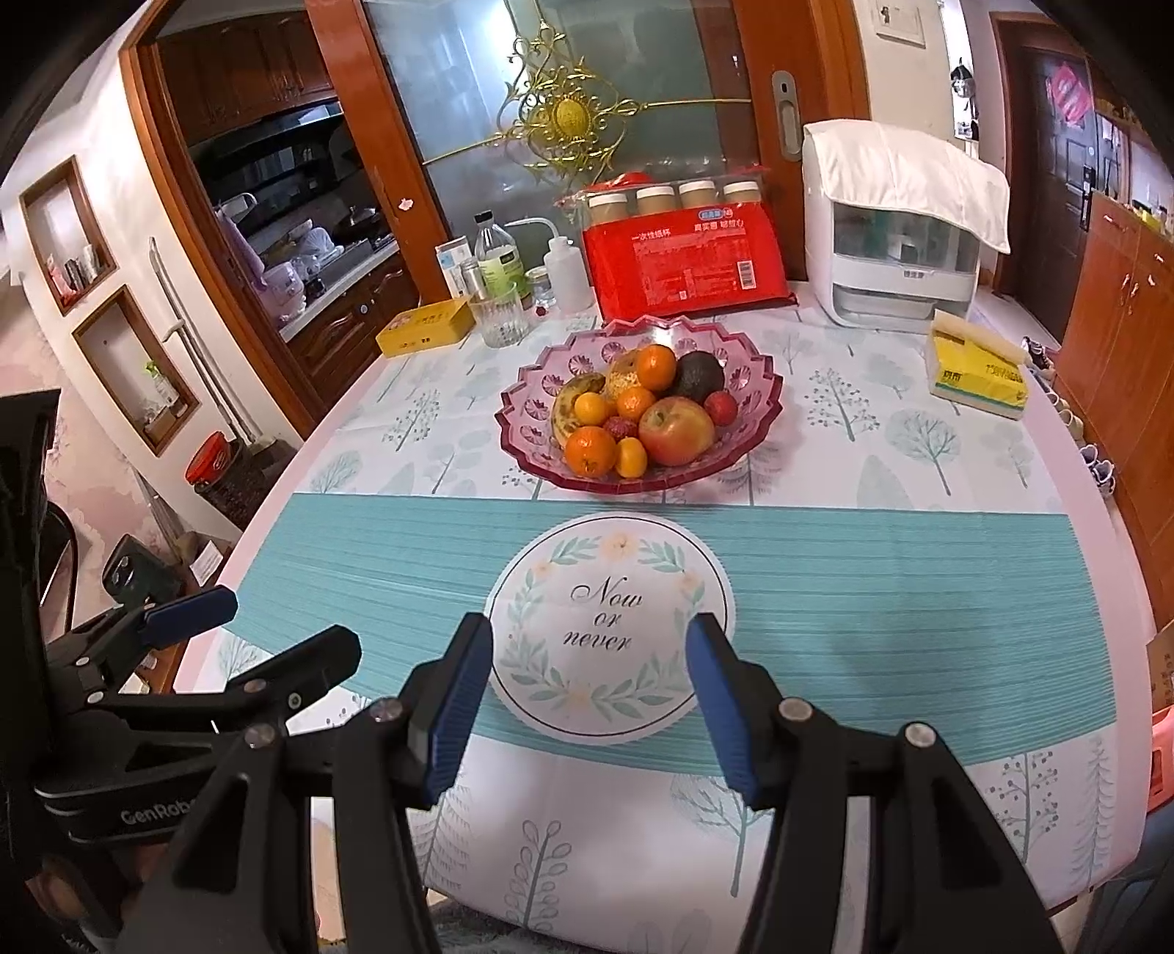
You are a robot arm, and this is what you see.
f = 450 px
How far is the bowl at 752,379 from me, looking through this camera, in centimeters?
Around 41.7 cm

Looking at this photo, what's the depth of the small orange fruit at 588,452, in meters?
Around 0.381 m

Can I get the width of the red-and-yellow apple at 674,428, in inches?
Around 2.5 in

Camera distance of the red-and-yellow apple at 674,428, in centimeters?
Around 38.2 cm

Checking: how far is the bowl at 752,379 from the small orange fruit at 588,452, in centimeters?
Around 18.7 cm

